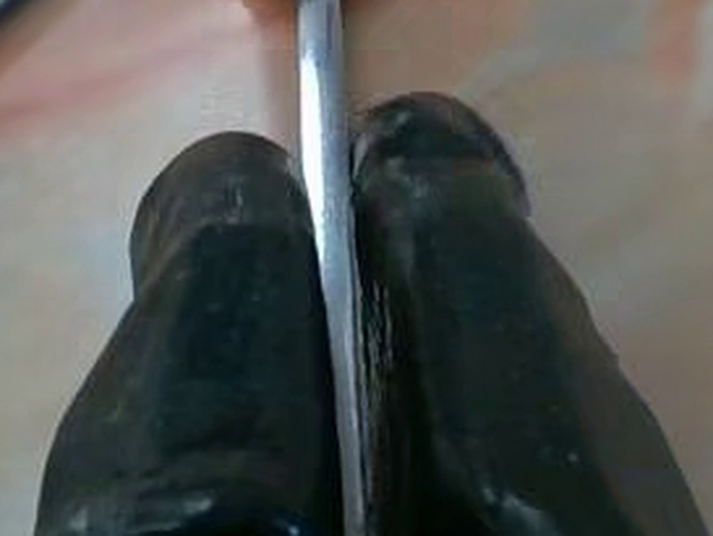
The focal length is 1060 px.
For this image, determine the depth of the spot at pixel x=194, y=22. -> Approx. 11.4 cm.
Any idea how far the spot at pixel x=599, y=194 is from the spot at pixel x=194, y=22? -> Approx. 4.7 cm.
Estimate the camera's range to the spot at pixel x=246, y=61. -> Approx. 11.3 cm.
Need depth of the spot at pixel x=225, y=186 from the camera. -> Approx. 8.2 cm.
